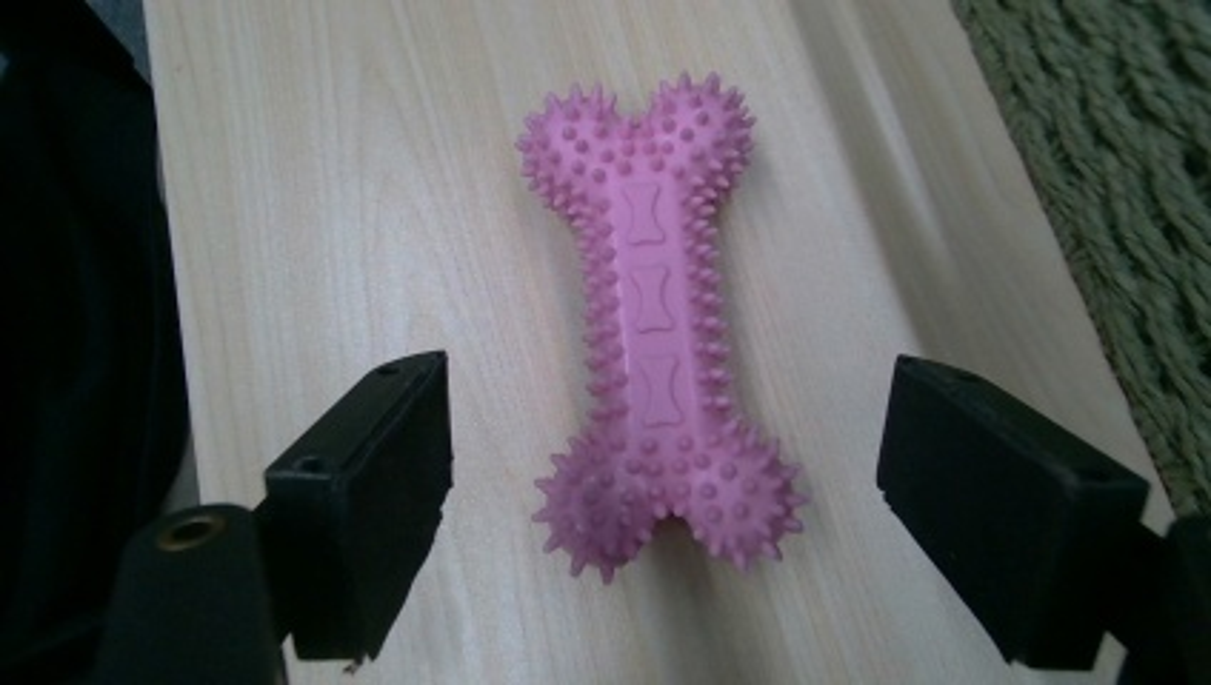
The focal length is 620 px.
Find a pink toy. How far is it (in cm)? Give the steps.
Pixel: (632, 175)
Edges: (628, 118), (670, 513)
Apparent size = sqrt((670 - 628)**2 + (513 - 118)**2) = 397 px
Actual size ~ 9.3 cm
Depth = focal length * actual size / apparent size = 620 * 9.3 / 397 = 14.5 cm
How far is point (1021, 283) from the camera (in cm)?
16.1
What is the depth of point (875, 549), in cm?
15.1
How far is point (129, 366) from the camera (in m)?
0.24
